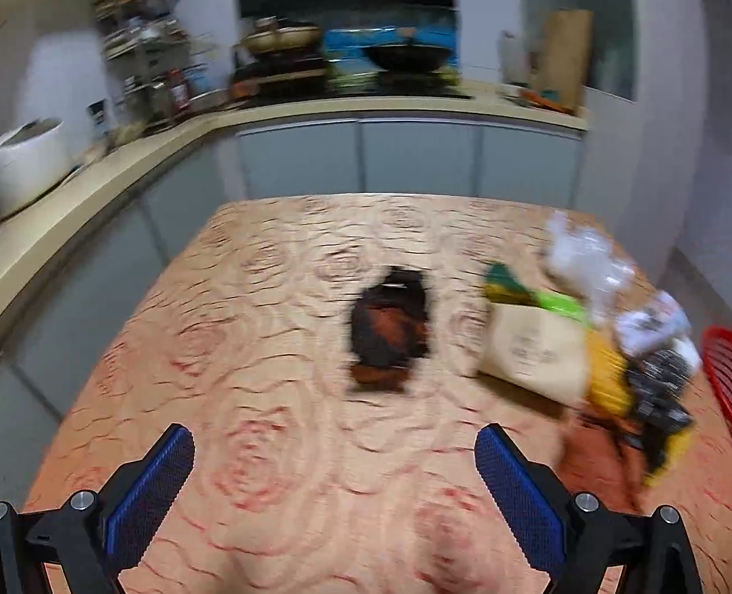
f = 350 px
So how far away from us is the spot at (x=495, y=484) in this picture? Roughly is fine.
~9 cm.
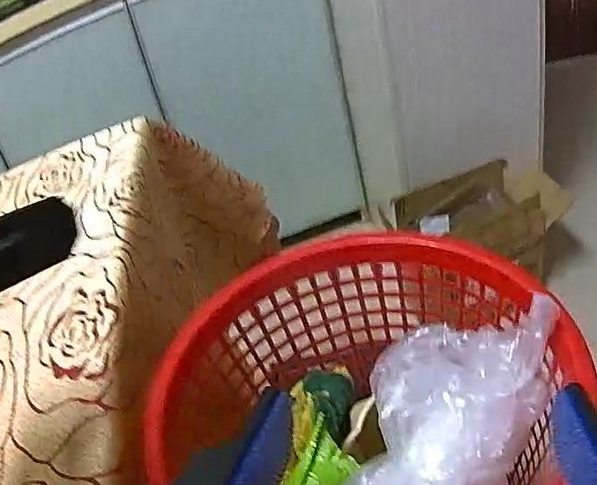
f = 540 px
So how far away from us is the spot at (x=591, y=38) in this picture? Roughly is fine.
~187 cm.
